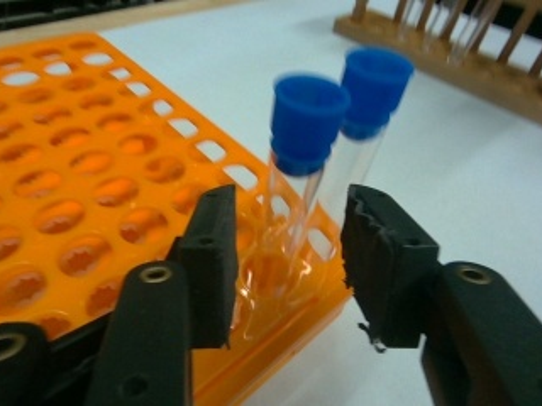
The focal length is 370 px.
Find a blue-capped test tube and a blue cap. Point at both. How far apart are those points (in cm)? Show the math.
Blue-capped test tube: pixel (378, 70), depth ≈ 8.7 cm
Blue cap: pixel (310, 98), depth ≈ 8.0 cm
Difference across the image ≈ 2.0 cm
Depth difference = 8.7 − 8.0 = 0.7 cm
Straight-line distance = √(difference across the image² + depth difference²) = √(2.0² + 0.7²) = 2.1 cm
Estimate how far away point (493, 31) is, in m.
0.460
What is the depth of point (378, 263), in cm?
7.7
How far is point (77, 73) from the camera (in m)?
0.210
